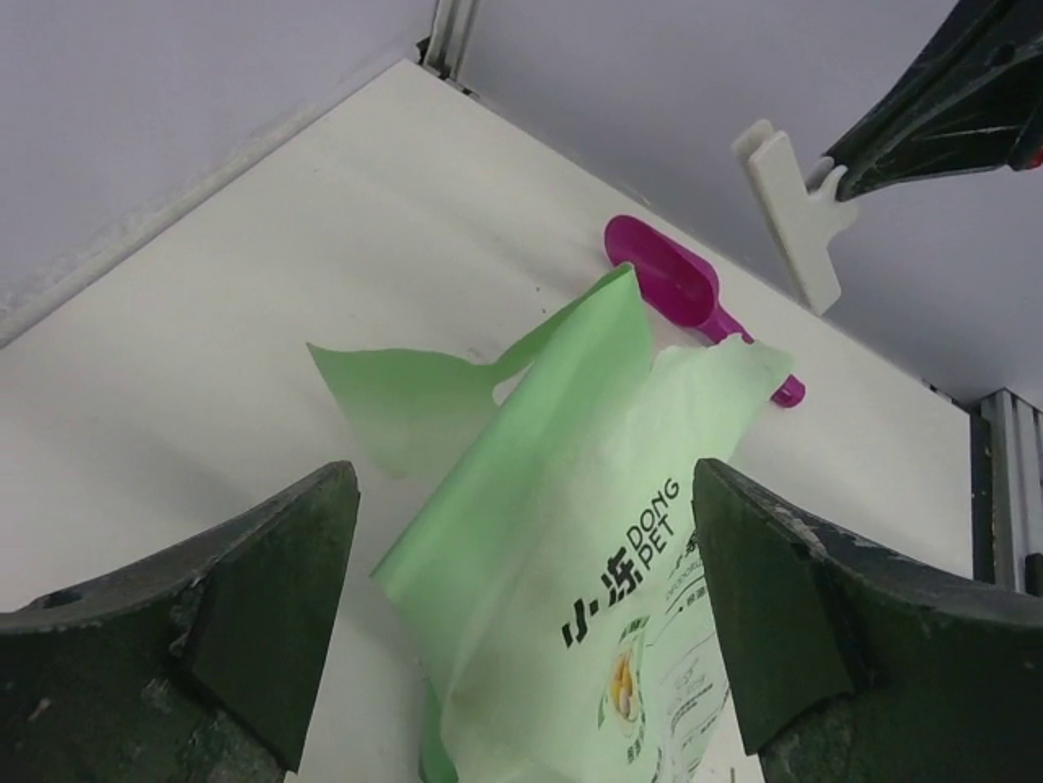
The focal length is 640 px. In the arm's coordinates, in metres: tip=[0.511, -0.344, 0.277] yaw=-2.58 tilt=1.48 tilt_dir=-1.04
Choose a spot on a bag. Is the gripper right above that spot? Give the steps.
Bag: at (545, 583)
Spot straight below the gripper: (511, 487)
Error right in the picture ≈ 0.015 m
Error up in the picture ≈ -0.017 m
Picture right, in the arm's axes = (cos(yaw), sin(yaw)) = (cos(-2.58), sin(-2.58)) = (-0.846, -0.533)
Picture up, in the arm's axes = (-sin(yaw), cos(yaw)) = (0.533, -0.846)
Move = error right * picture right + error up * picture up = 0.015 * (-0.846, -0.533) + (-0.017) * (0.533, -0.846) = (-0.022, 0.006) m
Target = tip + move = (0.511, -0.344) + (-0.022, 0.006) = (0.489, -0.338) m
Distance to move = sqrt((-0.022)^2 + 0.006^2) = 0.023 m
Lined up (within 0.02 m)? 0.023 >= 0.02, so no
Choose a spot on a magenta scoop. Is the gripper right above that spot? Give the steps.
Magenta scoop: at (678, 281)
Spot straight below the gripper: (511, 487)
Error right in the picture ≈ 0.212 m
Error up in the picture ≈ 0.324 m
Picture right, in the arm's axes = (cos(yaw), sin(yaw)) = (cos(-2.58), sin(-2.58)) = (-0.846, -0.533)
Picture up, in the arm's axes = (-sin(yaw), cos(yaw)) = (0.533, -0.846)
Move = error right * picture right + error up * picture up = 0.212 * (-0.846, -0.533) + 0.324 * (0.533, -0.846) = (-0.007, -0.387) m
Target = tip + move = (0.511, -0.344) + (-0.007, -0.387) = (0.504, -0.731) m
Distance to move = sqrt((-0.007)^2 + (-0.387)^2) = 0.387 m
Lined up (within 0.02 m)? 0.387 >= 0.02, so no
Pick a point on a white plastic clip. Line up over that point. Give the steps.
White plastic clip: at (805, 216)
Spot straight below the gripper: (511, 487)
Error right in the picture ≈ 0.155 m
Error up in the picture ≈ 0.175 m
Picture right, in the arm's axes = (cos(yaw), sin(yaw)) = (cos(-2.58), sin(-2.58)) = (-0.846, -0.533)
Picture up, in the arm's axes = (-sin(yaw), cos(yaw)) = (0.533, -0.846)
Move = error right * picture right + error up * picture up = 0.155 * (-0.846, -0.533) + 0.175 * (0.533, -0.846) = (-0.038, -0.231) m
Target = tip + move = (0.511, -0.344) + (-0.038, -0.231) = (0.473, -0.575) m
Distance to move = sqrt((-0.038)^2 + (-0.231)^2) = 0.234 m
Lined up to begin with (within 0.02 m)? 0.234 >= 0.02, so no
